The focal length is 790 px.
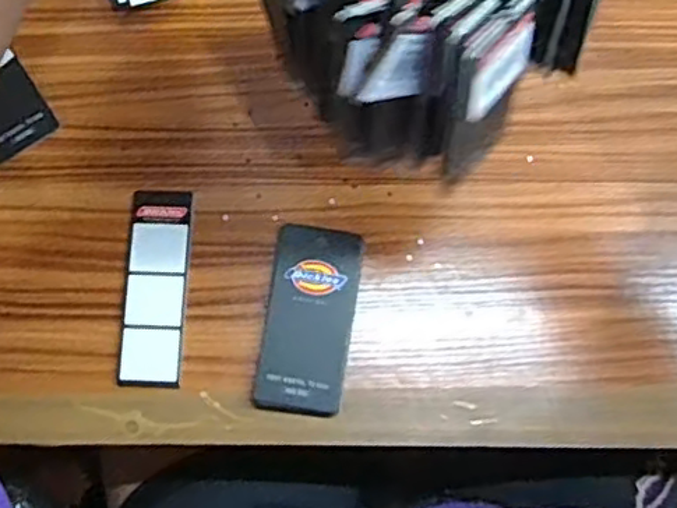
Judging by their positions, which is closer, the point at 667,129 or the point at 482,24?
the point at 482,24

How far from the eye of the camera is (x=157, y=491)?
57.6 cm

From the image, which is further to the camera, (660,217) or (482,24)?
(660,217)

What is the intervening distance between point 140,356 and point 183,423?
4.8 centimetres

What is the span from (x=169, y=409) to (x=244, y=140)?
0.18 m

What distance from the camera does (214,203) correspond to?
497 mm

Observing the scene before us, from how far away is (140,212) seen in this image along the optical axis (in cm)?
49.0

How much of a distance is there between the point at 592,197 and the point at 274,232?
20.2 centimetres

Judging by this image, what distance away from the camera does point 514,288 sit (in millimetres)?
490

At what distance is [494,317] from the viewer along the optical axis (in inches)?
19.16

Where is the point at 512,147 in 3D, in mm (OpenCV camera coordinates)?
(111, -68, 507)

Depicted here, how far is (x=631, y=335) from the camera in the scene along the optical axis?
487mm

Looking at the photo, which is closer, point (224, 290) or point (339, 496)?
point (224, 290)

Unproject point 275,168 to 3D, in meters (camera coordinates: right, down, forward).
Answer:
(-0.040, -0.055, 0.504)

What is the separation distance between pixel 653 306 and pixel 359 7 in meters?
0.31

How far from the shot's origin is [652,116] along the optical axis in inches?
20.48

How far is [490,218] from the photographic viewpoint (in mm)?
496

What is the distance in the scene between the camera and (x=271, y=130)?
512 millimetres

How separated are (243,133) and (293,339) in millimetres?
143

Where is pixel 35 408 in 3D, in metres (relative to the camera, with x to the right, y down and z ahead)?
(-0.180, 0.092, 0.459)

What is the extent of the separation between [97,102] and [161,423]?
8.54 inches

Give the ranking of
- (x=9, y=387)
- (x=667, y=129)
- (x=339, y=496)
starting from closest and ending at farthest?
(x=9, y=387) → (x=667, y=129) → (x=339, y=496)

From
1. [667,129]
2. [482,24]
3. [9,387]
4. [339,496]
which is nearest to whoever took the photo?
[482,24]
